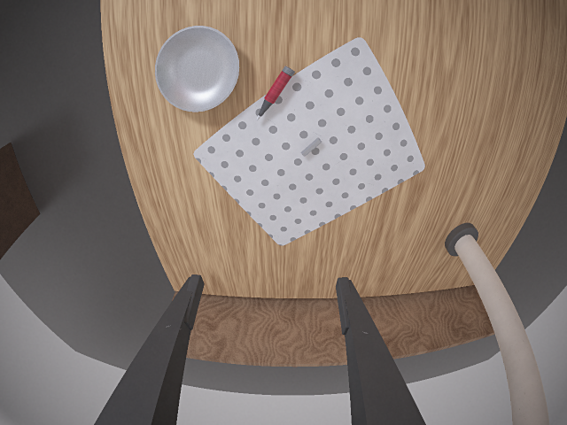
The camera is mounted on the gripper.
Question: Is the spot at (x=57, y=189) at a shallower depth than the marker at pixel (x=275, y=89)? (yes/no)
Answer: No

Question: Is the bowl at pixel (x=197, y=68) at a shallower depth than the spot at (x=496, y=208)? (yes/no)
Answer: Yes

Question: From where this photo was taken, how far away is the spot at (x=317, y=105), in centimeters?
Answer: About 34.0 cm

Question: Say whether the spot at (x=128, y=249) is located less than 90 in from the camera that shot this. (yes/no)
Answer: Yes

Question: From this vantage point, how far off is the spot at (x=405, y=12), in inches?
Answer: About 9.6 in

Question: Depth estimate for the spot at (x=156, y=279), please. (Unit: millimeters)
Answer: About 1560 mm

